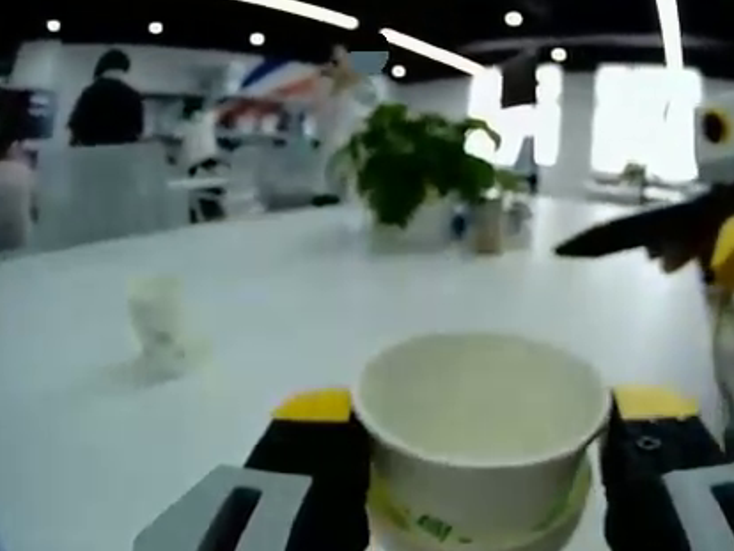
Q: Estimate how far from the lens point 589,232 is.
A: Roughly 23.3 cm.
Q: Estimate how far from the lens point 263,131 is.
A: Roughly 511.4 cm.
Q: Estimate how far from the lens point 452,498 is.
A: Roughly 7.9 cm.
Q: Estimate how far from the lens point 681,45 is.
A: Roughly 253.6 cm.
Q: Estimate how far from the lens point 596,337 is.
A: Roughly 36.8 cm.
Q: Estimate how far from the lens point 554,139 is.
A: Roughly 468.6 cm.
